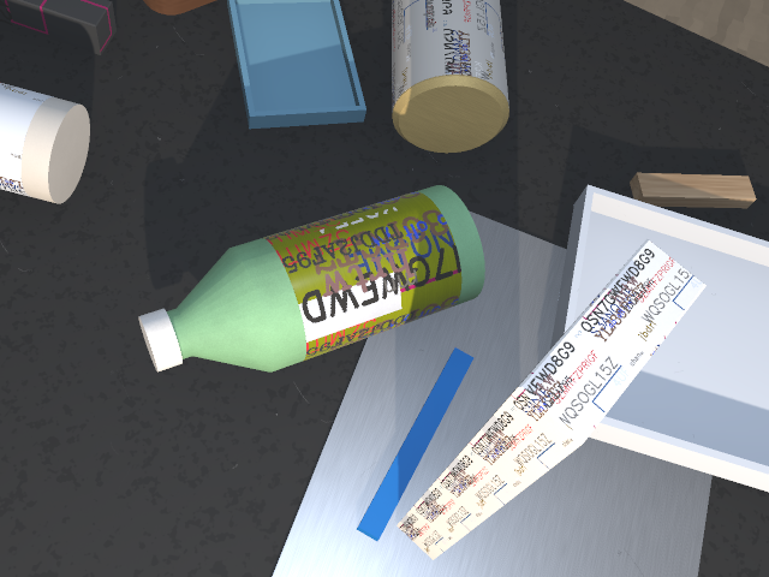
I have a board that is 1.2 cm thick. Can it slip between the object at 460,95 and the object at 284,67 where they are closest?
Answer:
yep
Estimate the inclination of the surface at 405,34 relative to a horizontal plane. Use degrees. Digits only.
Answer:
61
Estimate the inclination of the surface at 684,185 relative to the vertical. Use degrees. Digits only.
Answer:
90
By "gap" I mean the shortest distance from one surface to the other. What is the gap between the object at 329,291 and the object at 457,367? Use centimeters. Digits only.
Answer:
2.4
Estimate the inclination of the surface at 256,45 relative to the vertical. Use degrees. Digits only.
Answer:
90
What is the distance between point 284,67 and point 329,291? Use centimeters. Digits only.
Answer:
21.3
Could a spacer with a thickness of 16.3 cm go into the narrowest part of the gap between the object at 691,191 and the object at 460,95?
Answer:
nope
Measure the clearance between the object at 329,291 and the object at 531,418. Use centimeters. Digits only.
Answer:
6.2
